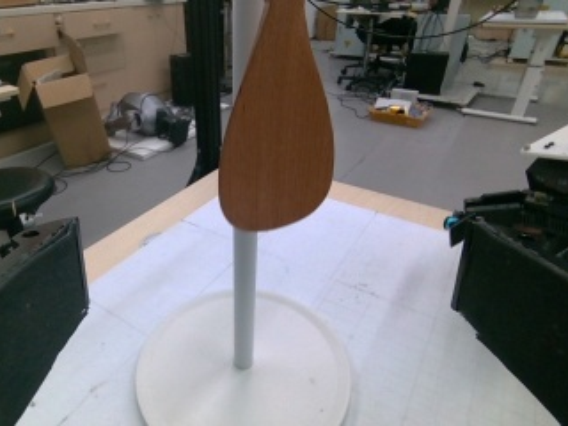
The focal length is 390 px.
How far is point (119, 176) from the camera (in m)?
2.223
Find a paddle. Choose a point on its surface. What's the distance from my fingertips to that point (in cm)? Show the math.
Where the fingertips would meet: pixel (266, 234), depth ≈ 11.2 cm
Paddle: pixel (276, 155), depth ≈ 20.9 cm
Ahead = object depth - fingertip depth = 20.9 - 11.2 = 9.7 cm
Right of the fingertips ≈ 1.5 cm
Down from the fingertips ≈ -3.7 cm
Straight-line distance = √(ahead² + right² + down²) = √(9.7² + 1.5² + (-3.7)²) = 10.5 cm
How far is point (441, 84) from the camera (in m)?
3.364
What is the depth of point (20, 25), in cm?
227.9
